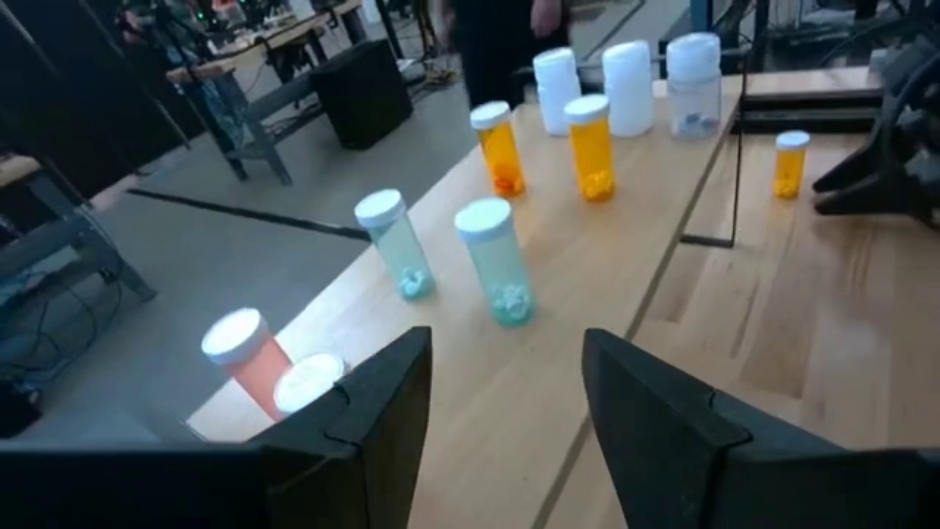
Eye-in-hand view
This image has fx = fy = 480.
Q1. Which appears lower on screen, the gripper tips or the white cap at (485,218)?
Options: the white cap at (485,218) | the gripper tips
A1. the gripper tips

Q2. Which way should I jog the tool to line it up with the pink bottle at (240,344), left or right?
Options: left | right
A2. left

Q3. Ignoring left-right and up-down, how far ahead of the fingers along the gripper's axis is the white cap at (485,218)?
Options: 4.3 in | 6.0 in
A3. 4.3 in

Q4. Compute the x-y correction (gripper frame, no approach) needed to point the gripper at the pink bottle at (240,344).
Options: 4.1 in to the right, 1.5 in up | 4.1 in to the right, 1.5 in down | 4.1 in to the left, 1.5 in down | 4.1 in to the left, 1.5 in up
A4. 4.1 in to the left, 1.5 in down

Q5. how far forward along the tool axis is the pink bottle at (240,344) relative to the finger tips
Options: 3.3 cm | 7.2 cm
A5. 7.2 cm

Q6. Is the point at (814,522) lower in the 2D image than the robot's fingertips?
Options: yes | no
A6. yes

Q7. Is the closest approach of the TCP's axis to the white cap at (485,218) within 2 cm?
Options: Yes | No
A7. Yes

